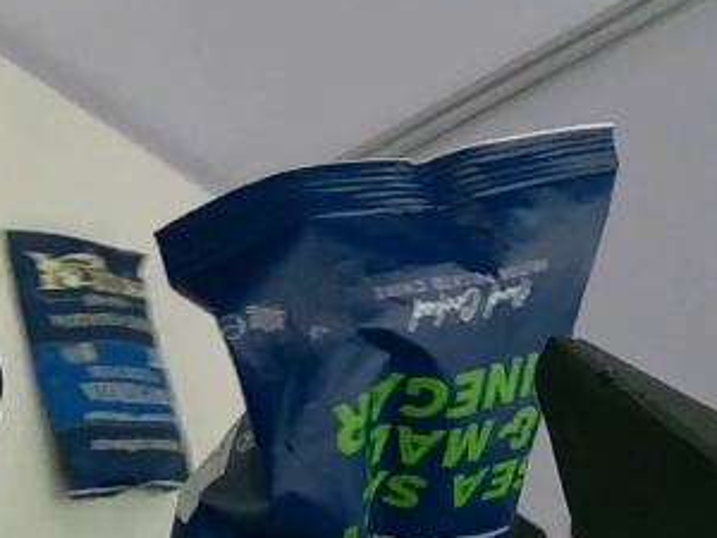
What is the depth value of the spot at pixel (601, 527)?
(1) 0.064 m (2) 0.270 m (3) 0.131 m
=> (3) 0.131 m
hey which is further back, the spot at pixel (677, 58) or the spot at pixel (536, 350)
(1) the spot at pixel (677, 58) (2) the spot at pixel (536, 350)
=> (1) the spot at pixel (677, 58)
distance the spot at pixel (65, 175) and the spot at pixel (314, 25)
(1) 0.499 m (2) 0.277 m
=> (2) 0.277 m
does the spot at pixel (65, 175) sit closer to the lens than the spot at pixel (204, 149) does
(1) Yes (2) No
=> (1) Yes
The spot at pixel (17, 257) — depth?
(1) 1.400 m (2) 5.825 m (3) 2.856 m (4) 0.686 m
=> (4) 0.686 m
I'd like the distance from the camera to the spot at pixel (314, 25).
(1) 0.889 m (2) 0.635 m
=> (1) 0.889 m
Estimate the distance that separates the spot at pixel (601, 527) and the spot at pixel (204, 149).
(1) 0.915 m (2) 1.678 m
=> (1) 0.915 m
